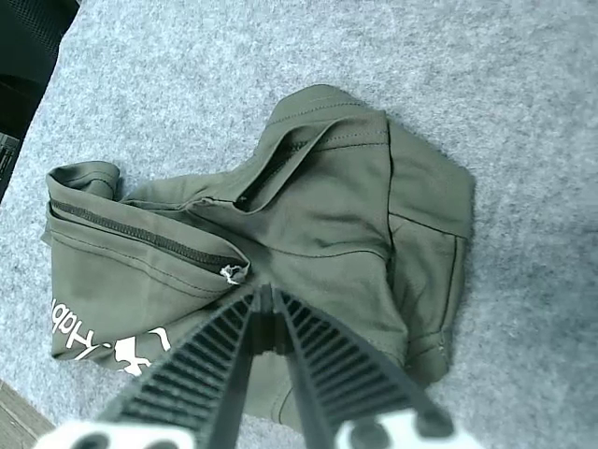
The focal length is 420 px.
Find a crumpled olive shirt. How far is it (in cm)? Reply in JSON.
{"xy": [355, 215], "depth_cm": 23.0}
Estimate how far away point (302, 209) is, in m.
0.244
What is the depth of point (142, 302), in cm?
25.4
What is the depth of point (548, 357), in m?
0.196
